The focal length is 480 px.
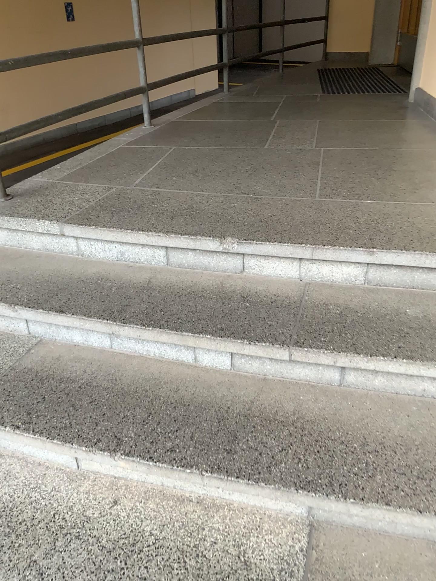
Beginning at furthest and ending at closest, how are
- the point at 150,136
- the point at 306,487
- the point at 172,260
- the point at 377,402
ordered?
the point at 150,136 > the point at 172,260 > the point at 377,402 > the point at 306,487

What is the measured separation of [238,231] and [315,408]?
617 millimetres

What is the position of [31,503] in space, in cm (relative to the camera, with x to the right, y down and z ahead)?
(-47, 55, 121)

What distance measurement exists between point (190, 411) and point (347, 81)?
423 centimetres

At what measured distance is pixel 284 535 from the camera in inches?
43.7

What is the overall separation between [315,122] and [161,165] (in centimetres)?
121

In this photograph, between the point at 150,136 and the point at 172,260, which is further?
the point at 150,136

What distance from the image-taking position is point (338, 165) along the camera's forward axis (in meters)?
2.16

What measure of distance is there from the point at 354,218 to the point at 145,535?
3.74 ft

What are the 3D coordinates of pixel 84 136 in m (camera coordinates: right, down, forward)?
(-0.68, -0.76, 2.48)

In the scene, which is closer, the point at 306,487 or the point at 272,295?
the point at 306,487

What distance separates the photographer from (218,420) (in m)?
1.24

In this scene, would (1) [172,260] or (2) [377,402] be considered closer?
(2) [377,402]

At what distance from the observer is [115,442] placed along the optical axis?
1.19 m

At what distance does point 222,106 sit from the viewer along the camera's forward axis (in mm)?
3586

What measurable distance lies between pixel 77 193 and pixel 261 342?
1.09 meters

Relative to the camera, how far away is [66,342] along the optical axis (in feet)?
5.10

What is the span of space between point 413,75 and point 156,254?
8.66 ft

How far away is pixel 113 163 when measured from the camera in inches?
91.2

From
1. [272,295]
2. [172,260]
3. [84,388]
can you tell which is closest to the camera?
[84,388]

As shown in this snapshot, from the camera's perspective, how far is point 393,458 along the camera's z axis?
3.66ft

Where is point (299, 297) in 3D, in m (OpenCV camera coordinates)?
(0.25, 0.04, 1.47)

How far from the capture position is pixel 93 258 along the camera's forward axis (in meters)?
1.74
